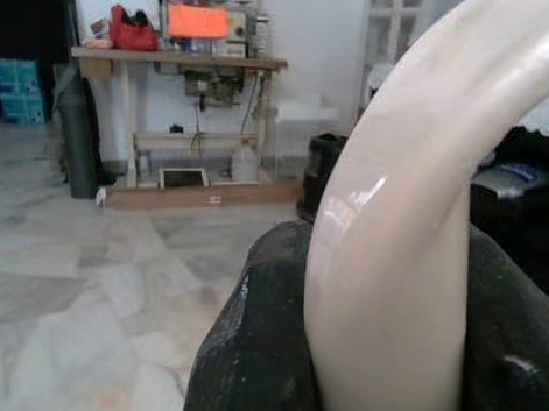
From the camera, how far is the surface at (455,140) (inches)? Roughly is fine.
~3 inches
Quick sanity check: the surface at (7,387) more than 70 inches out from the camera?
no
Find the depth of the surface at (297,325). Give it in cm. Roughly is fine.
~6 centimeters
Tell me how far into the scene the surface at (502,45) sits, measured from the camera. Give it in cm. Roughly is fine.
~7 centimeters
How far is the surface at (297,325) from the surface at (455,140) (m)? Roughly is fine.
~0.04 meters
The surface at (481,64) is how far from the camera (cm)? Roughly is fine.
~7 centimeters
